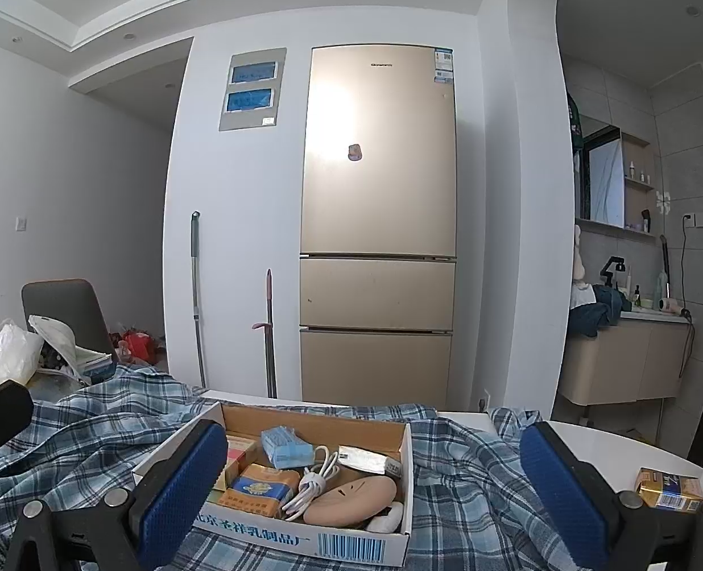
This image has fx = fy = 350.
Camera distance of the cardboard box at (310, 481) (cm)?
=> 28.1 centimeters
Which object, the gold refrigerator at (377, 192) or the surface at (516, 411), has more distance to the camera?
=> the gold refrigerator at (377, 192)
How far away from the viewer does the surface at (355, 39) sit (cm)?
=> 158.0 centimeters
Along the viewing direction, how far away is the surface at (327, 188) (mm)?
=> 1147 millimeters
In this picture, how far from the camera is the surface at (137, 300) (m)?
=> 3.049 meters
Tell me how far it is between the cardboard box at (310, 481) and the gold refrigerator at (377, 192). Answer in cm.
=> 98.8 centimeters
